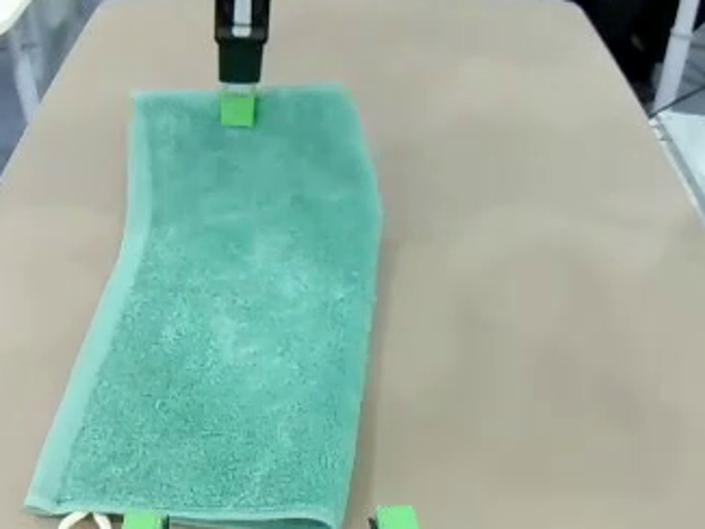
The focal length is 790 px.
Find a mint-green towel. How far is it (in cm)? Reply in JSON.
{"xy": [209, 413], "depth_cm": 47.0}
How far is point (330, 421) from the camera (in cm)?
46.0
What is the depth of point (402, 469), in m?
0.438
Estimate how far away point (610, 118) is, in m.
0.682
